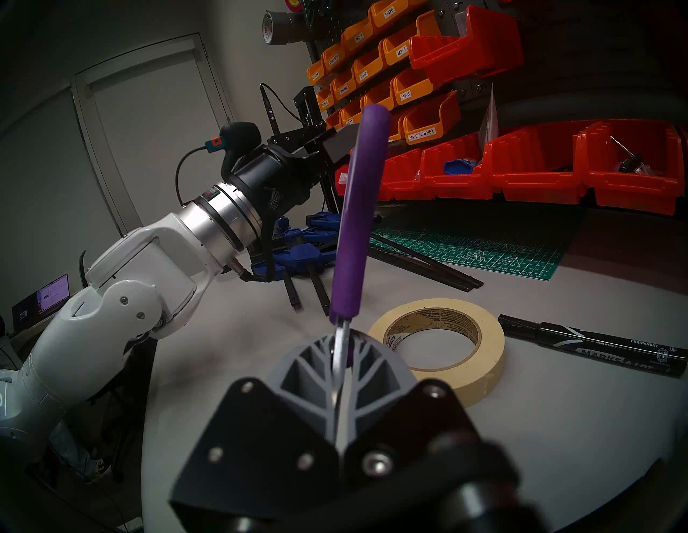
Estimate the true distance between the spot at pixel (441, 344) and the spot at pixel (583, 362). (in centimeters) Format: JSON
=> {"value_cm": 11.6}
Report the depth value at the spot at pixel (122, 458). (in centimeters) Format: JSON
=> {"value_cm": 107.8}
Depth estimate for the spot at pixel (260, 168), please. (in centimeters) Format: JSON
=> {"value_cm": 27.2}
